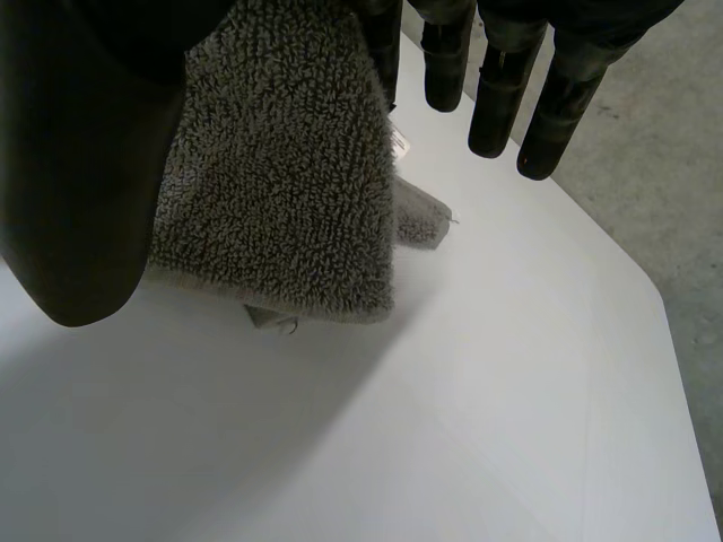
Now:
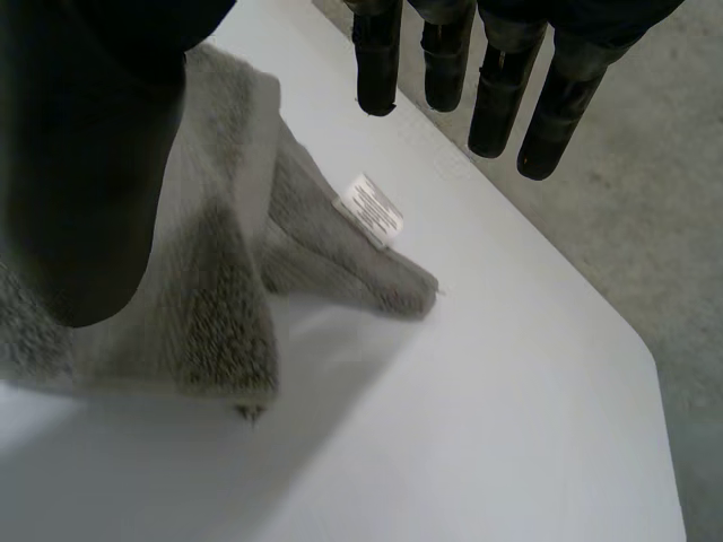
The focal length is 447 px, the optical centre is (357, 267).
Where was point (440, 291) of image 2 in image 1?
[453, 220]
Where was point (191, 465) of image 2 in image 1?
[194, 393]
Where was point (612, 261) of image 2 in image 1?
[620, 198]
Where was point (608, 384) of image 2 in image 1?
[622, 319]
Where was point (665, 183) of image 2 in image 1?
[678, 111]
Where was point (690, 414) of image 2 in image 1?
[695, 351]
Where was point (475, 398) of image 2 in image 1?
[496, 327]
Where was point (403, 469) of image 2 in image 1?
[429, 398]
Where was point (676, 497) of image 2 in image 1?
[693, 426]
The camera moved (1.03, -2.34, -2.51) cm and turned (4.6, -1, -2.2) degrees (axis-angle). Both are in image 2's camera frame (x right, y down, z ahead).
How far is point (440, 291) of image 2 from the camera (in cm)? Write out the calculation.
In image 1: (453, 220)
Lens distortion: small
Corrected for the turn = (453, 220) rotated by (-4.6, 1, 2.2) degrees = (462, 260)
Parallax in y = 260 − 291 = -31 px
Pixels from centre = 260 − 267 = -7 px
Depth = (focal length × move down − pixels from centre × move ahead) / parallax = (447 × (-2.34) − (-7) × (-2.51)) / (-31) = (-1045.98 − 17.57) / (-31) = -1063.55 / (-31) = 34.3 cm
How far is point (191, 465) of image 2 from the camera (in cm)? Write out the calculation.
In image 1: (194, 393)
Lens distortion: small
Corrected for the turn = (194, 393) rotated by (-4.6, 1, 2.2) degrees = (193, 425)
Parallax in y = 425 − 465 = -40 px
Pixels from centre = 425 − 267 = 158 px
Depth = (focal length × move down − pixels from centre × move ahead) / parallax = (447 × (-2.34) − 158 × (-2.51)) / (-40) = (-1045.98 − (-396.58)) / (-40) = -649.4 / (-40) = 16.2 cm
